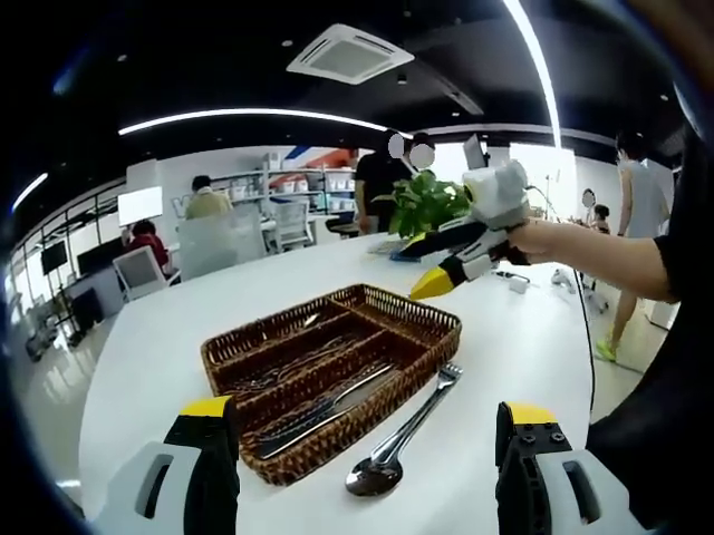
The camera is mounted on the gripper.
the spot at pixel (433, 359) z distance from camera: 29 cm
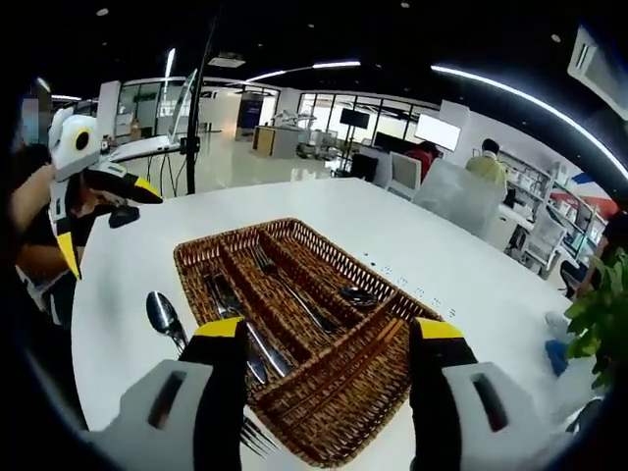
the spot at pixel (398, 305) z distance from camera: 29 cm
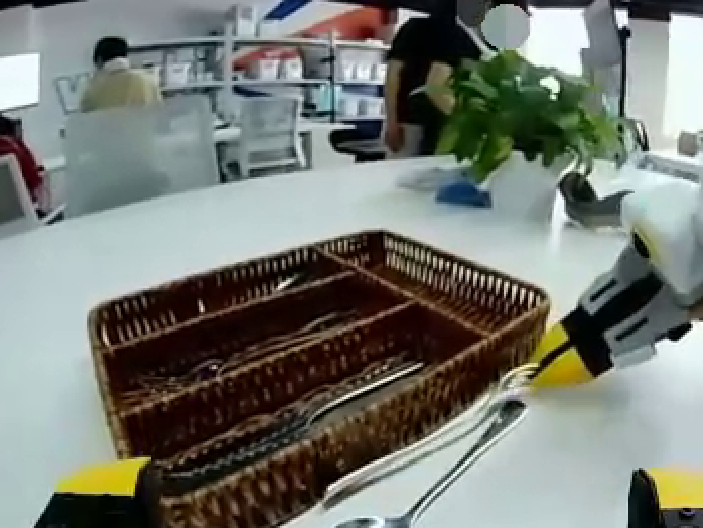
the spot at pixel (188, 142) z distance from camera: 115 cm
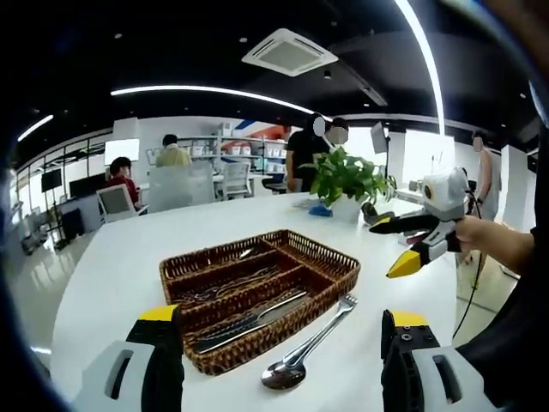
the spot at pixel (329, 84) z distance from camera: 295 cm
